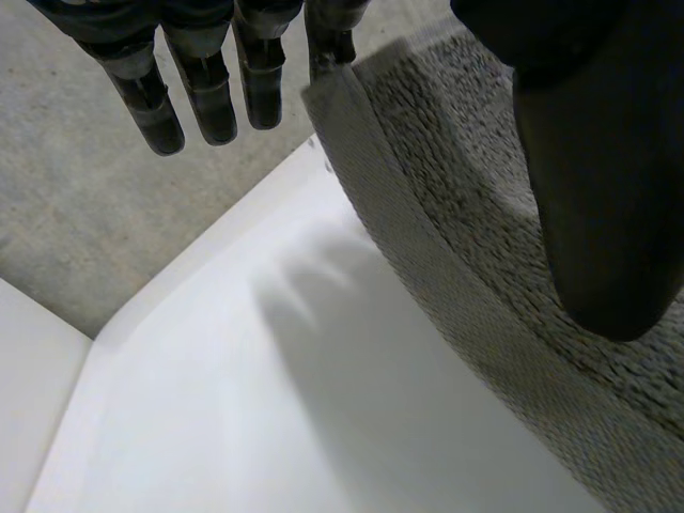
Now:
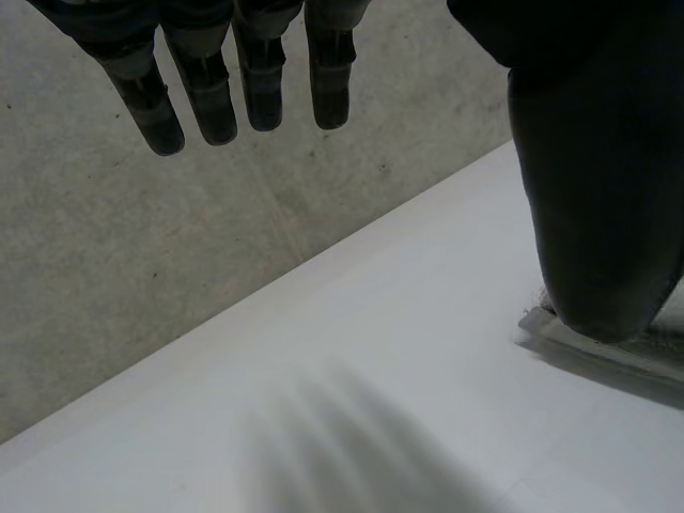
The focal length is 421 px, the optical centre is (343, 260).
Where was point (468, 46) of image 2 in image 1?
out of view
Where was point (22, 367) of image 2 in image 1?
[135, 204]
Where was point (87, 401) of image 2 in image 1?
[215, 231]
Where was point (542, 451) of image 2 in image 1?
out of view
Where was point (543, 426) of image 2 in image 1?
out of view
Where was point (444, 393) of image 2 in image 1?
out of view
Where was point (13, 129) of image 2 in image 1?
out of view
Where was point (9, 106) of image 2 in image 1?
out of view
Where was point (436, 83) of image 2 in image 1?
out of view
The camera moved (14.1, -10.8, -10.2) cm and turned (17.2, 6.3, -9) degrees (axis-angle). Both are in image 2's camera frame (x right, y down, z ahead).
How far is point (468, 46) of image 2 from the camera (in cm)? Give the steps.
In image 1: out of view, so can't triangulate
Depth by eye: about 80.2 cm
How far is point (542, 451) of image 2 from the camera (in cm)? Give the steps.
In image 1: out of view, so can't triangulate
Depth by eye: about 21.3 cm
